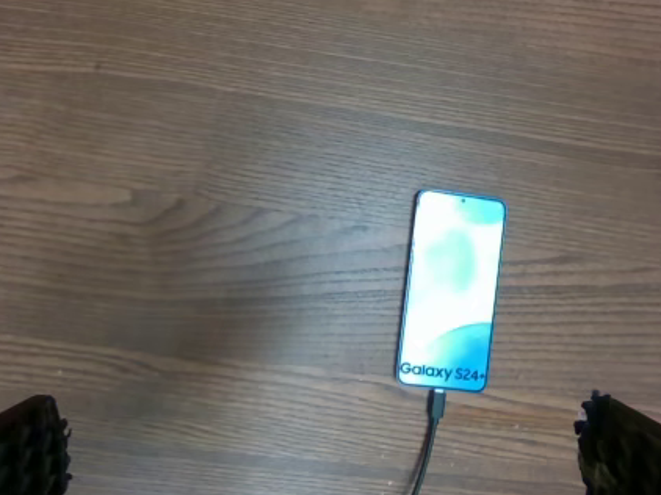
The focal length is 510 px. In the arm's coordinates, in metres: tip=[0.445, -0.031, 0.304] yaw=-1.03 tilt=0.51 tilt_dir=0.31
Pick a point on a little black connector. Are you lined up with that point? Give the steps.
Little black connector: pixel (436, 408)
Going straight down, the gripper lands at: (257, 306)
Error right in the image ≈ 0.144 m
Error up in the image ≈ -0.082 m
Image right, in the arm's axes = (cos(yaw), sin(yaw)) = (cos(-1.03), sin(-1.03)) = (0.515, -0.857)
Image up, in the arm's axes = (-sin(yaw), cos(yaw)) = (0.857, 0.515)
Move = error right * image right + error up * image up = 0.144 * (0.515, -0.857) + (-0.082) * (0.857, 0.515) = (0.004, -0.166) m
Goal = tip + move = (0.445, -0.031) + (0.004, -0.166) = (0.449, -0.197) m
Length of the move = sqrt(0.004^2 + (-0.166)^2) = 0.166 m
Lined up (within 0.02 m)? 0.166 >= 0.02, so no
